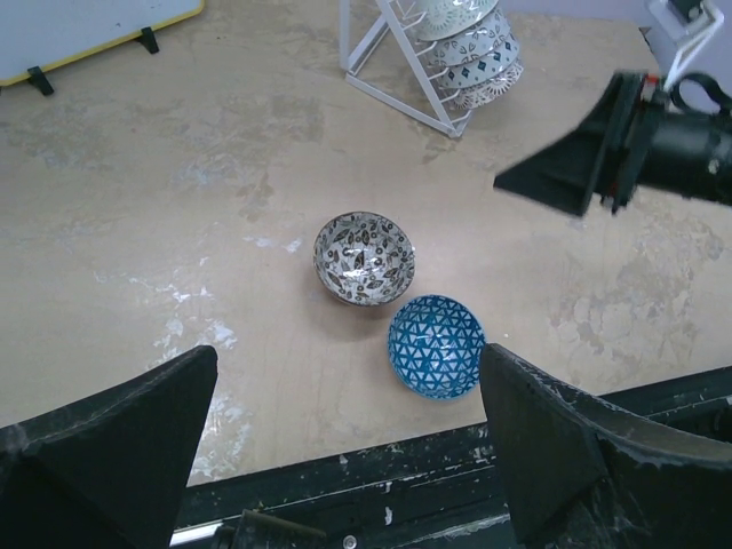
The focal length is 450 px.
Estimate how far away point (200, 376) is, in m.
0.14
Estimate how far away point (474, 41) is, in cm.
57.2
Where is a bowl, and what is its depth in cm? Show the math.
Location: (364, 254)
Opposite edges: (313, 259), (413, 259)
Size in the image = 413 - 313 = 100 px
Physical size ≈ 11.6 cm
Depth = focal length × physical size / size in the image = 450 × 11.6 / 100 = 52.2 cm
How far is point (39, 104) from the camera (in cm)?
54.2
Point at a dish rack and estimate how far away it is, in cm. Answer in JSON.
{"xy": [400, 16], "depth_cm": 57.1}
